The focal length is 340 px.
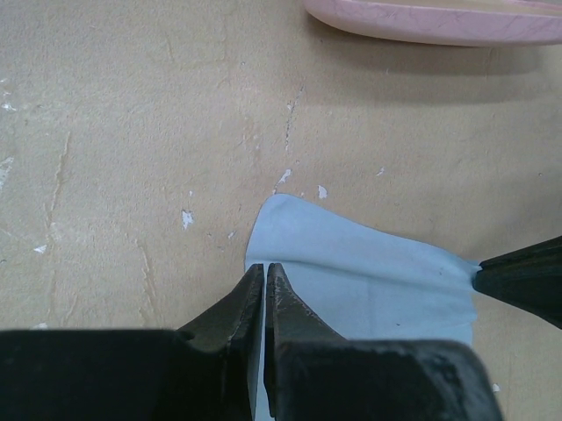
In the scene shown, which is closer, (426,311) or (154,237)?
(154,237)

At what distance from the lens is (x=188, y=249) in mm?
166

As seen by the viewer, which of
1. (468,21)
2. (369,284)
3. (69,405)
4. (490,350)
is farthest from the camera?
(490,350)

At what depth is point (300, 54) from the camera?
0.18 metres

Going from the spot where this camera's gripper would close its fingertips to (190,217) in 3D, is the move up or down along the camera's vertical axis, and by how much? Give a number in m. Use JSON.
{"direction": "up", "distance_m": 0.023}

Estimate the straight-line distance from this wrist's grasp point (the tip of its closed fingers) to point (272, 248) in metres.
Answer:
0.03

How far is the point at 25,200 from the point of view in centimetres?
15.0

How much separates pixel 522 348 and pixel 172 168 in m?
0.24

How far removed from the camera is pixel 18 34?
5.92 inches

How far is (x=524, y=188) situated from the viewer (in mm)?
219

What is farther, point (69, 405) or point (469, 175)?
point (469, 175)

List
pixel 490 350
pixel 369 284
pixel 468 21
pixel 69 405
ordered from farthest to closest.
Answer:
pixel 490 350 → pixel 369 284 → pixel 468 21 → pixel 69 405

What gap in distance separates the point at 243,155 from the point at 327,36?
0.08 m

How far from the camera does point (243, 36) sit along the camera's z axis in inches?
6.91

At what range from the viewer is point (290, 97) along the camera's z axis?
18.1cm

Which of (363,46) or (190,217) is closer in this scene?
(190,217)

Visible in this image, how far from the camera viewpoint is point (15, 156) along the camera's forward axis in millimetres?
149

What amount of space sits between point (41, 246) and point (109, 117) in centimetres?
6.6

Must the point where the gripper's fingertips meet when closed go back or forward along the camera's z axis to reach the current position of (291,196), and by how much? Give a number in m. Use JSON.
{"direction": "forward", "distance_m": 0.032}

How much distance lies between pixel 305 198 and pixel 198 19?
10.5cm

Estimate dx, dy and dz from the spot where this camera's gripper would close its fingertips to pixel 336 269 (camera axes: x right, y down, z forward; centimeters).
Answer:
(3.6, 0.5, 3.6)

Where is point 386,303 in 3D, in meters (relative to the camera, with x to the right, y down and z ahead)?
(0.057, 0.051, 0.191)

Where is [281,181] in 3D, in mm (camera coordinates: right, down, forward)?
(-2, -17, 179)

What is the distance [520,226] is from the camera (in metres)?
0.22

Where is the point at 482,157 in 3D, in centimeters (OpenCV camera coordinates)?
(12.3, -3.5, 21.1)

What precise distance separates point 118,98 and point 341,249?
133mm

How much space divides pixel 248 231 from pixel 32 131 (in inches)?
4.23
